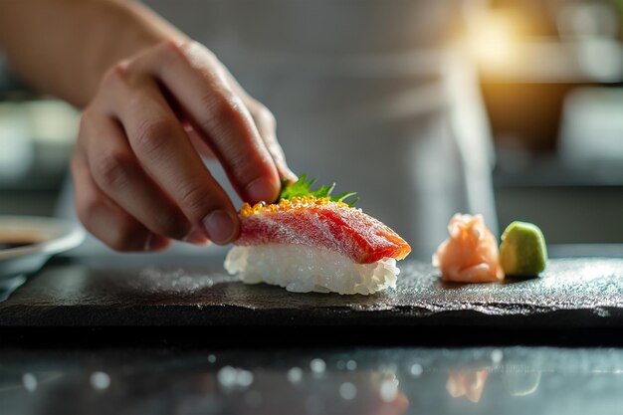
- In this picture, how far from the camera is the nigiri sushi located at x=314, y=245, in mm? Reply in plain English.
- From where the picture was taken, the nigiri sushi located at x=314, y=245 is about 451 mm away.
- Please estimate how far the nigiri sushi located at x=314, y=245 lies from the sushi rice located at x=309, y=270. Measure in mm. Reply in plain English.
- The distance separating the nigiri sushi located at x=314, y=245 and the sushi rice located at x=309, y=270 is roughly 10 mm.
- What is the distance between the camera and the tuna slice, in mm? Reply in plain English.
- The image puts the tuna slice at a depth of 447 mm.
